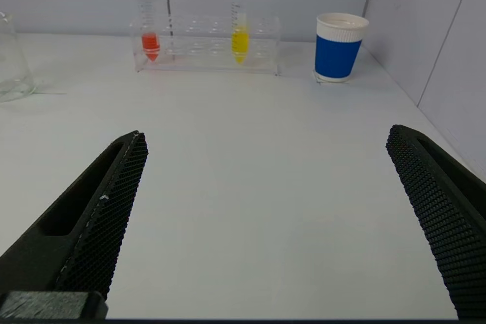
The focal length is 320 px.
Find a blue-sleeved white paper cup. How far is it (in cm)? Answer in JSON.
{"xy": [341, 27], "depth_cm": 45.3}
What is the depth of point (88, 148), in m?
0.357
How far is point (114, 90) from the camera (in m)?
0.471
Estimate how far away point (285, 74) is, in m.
0.533
